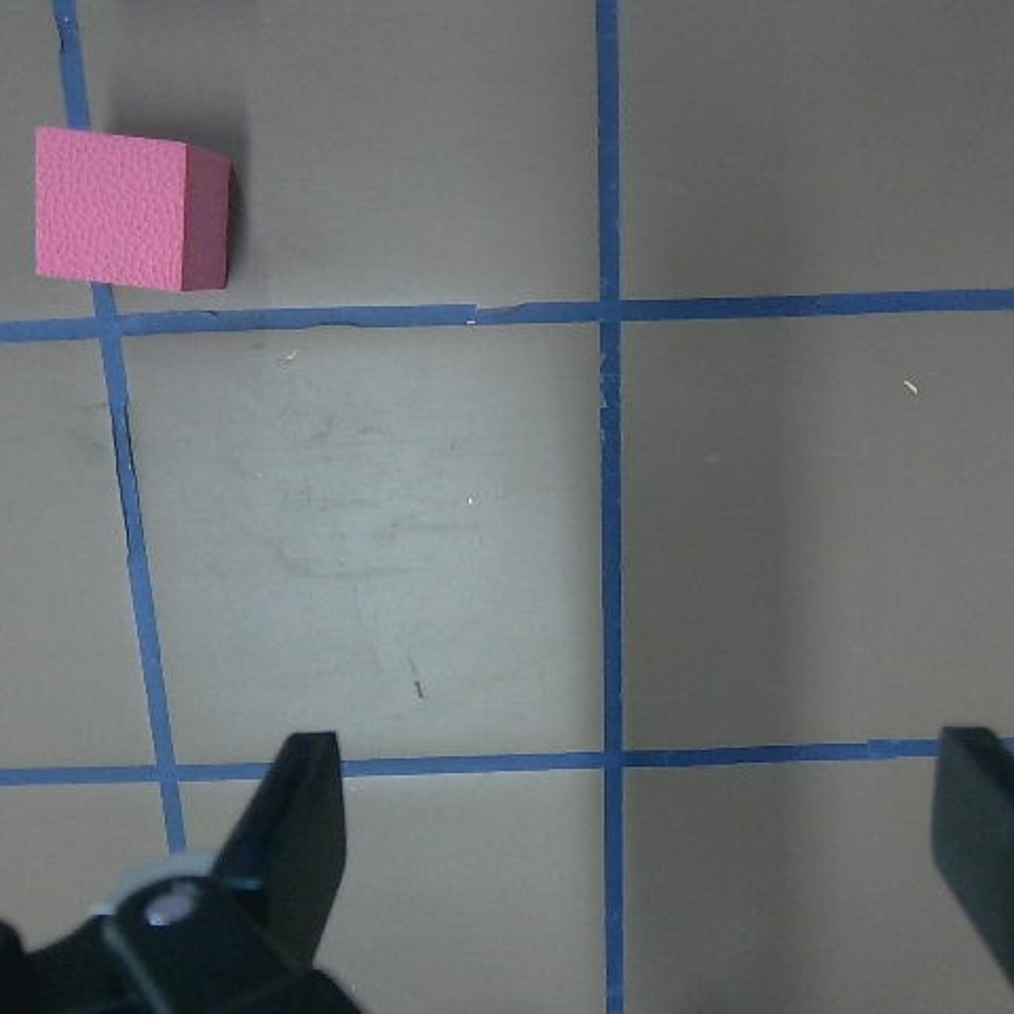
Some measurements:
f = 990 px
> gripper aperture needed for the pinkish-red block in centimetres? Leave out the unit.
7.7
